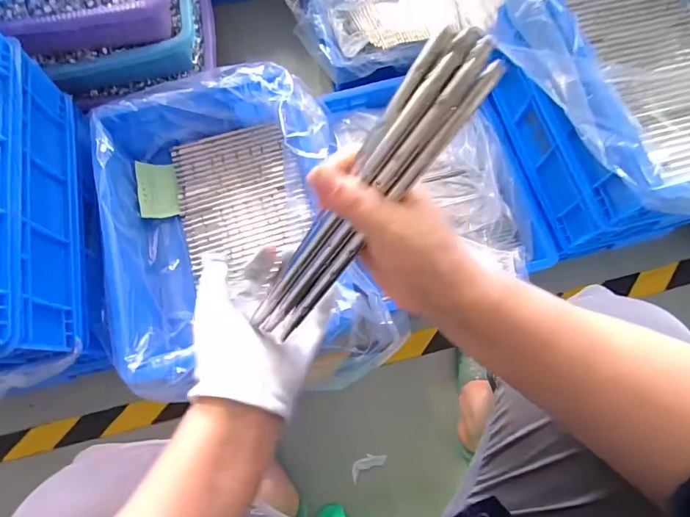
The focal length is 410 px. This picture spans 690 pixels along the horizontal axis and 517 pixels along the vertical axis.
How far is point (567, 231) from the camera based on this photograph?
0.645 metres

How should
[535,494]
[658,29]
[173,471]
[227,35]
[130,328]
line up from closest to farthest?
[173,471], [535,494], [130,328], [658,29], [227,35]

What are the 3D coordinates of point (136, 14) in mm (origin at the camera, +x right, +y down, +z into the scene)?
(-310, -363, 607)

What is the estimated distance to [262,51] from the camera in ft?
3.311

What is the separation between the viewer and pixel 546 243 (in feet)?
2.179

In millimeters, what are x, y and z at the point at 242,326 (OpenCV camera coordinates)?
(-69, 46, 277)

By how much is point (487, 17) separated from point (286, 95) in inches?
16.93

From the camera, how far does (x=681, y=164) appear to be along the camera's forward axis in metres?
0.522

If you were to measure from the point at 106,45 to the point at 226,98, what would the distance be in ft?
0.748

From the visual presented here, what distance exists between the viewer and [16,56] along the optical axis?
1.692 feet

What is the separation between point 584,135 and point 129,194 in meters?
0.637

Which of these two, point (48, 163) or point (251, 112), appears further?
point (251, 112)

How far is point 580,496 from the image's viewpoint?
296mm

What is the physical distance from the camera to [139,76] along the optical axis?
720mm

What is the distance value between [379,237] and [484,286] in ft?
0.212

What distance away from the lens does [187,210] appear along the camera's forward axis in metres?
0.669

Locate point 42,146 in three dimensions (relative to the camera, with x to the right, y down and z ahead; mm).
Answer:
(-402, -148, 542)

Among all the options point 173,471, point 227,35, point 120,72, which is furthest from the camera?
point 227,35

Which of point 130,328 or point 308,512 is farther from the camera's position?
point 308,512

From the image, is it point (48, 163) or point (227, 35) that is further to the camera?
point (227, 35)

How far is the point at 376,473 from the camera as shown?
2.159 ft

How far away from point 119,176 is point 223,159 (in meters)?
0.162

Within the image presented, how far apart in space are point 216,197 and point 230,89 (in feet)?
0.557
